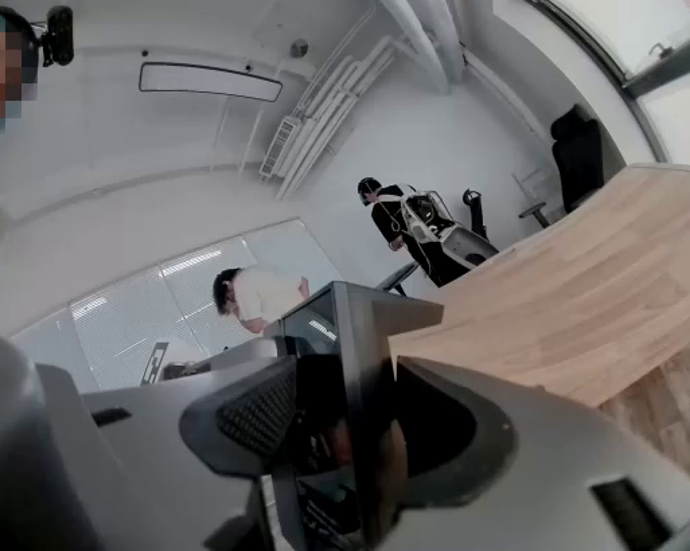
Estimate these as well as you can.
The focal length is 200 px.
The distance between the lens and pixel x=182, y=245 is two hundred five centimetres.
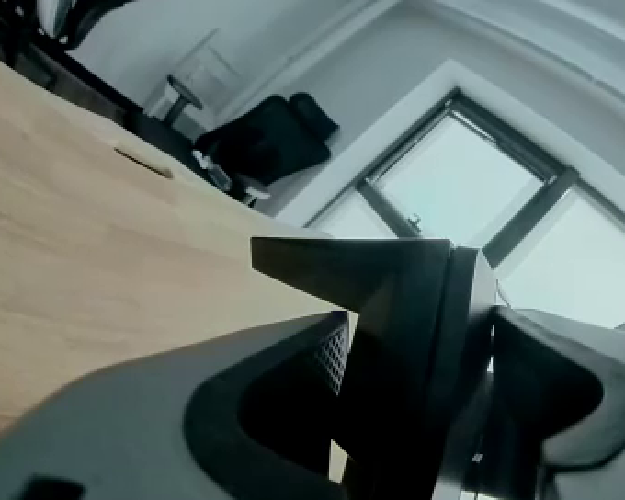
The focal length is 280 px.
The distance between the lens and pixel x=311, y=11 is one hundred sixty-four centimetres.
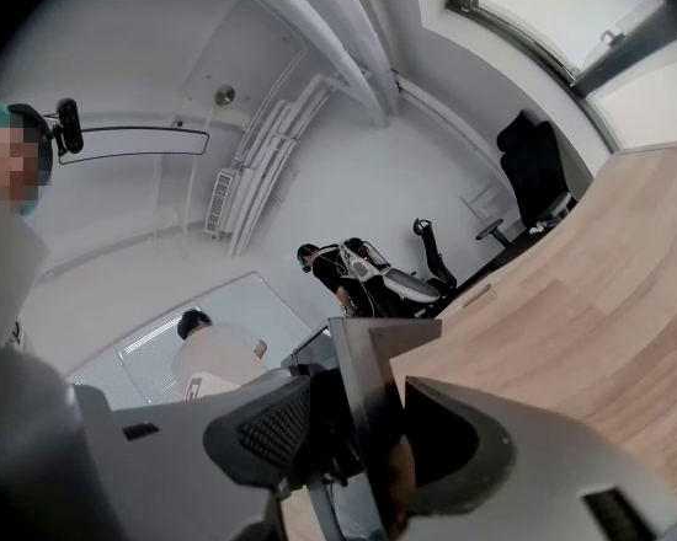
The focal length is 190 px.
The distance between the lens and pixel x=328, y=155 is two hundred nineteen centimetres.
